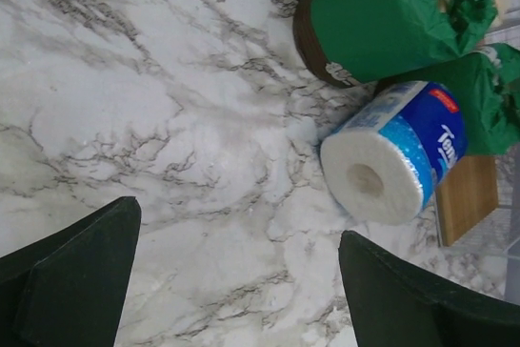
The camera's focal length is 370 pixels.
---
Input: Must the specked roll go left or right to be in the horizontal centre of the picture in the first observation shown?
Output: left
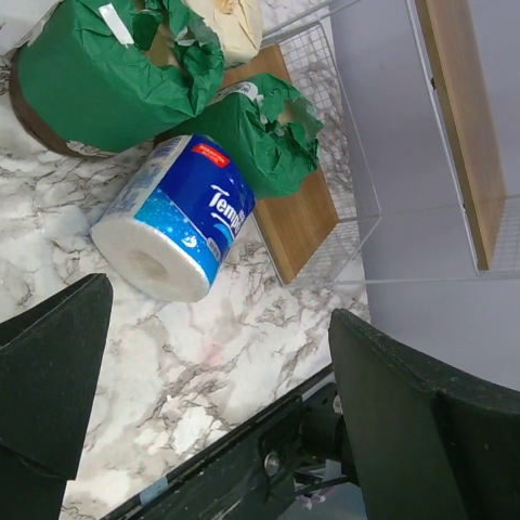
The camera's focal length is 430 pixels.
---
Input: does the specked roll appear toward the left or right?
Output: left
